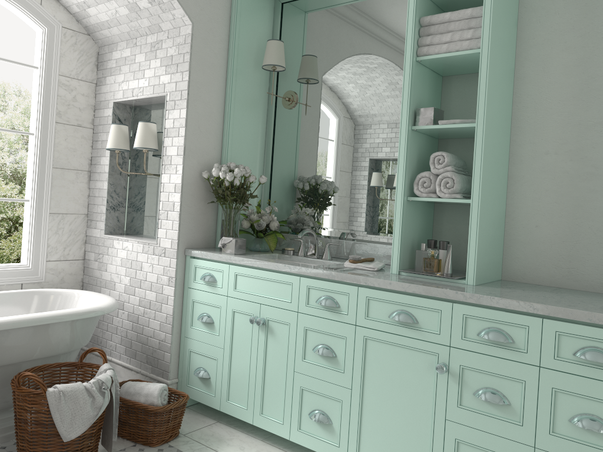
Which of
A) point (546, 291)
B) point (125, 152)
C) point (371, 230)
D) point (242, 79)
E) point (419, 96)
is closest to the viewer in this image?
point (546, 291)

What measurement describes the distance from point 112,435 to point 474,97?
2.89 m

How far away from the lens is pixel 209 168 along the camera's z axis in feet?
12.8

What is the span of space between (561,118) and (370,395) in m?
1.86

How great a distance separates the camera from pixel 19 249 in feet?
29.3

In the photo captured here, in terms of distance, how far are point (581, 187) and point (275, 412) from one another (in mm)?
2187

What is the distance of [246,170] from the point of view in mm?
3704

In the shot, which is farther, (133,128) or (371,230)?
(133,128)

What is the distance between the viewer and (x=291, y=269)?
3.13m

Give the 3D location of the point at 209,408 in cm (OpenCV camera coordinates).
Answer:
(-67, 148, 377)

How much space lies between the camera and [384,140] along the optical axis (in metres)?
3.60

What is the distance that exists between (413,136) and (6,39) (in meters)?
8.15

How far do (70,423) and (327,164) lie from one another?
2.32 metres

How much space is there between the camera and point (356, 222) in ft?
12.2

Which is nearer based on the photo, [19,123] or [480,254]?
[480,254]

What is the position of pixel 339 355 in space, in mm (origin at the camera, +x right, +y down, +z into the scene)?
(212, 847, 2911)

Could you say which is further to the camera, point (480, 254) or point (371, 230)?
point (371, 230)

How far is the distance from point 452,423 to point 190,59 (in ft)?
9.30

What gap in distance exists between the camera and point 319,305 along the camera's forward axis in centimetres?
301

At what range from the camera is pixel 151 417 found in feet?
10.1

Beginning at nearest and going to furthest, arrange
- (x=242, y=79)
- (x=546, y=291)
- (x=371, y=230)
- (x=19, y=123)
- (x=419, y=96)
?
1. (x=546, y=291)
2. (x=419, y=96)
3. (x=371, y=230)
4. (x=242, y=79)
5. (x=19, y=123)

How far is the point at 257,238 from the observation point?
3919 mm

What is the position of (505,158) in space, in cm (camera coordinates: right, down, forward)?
(119, -26, 304)
